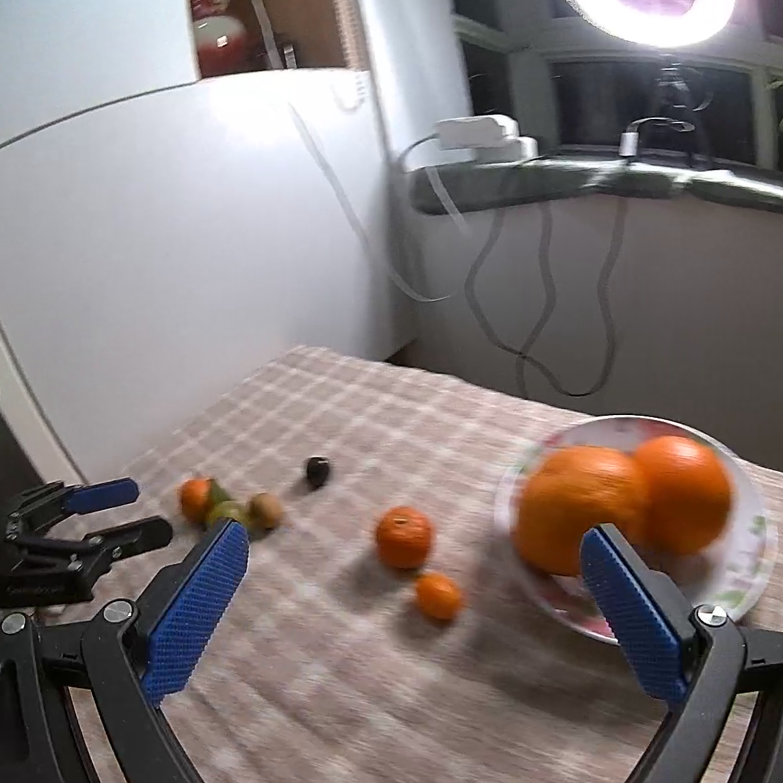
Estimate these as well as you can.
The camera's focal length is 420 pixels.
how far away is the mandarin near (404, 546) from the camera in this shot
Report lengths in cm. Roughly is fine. Approximately 24 cm.
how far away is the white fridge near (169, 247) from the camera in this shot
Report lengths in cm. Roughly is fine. Approximately 40 cm.
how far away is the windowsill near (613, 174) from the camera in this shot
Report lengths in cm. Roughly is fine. Approximately 43 cm.
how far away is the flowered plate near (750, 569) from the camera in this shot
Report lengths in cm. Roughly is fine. Approximately 16 cm.
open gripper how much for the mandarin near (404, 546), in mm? Maybe 36 mm.
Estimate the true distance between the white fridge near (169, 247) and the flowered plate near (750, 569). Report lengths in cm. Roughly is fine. Just about 59 cm.
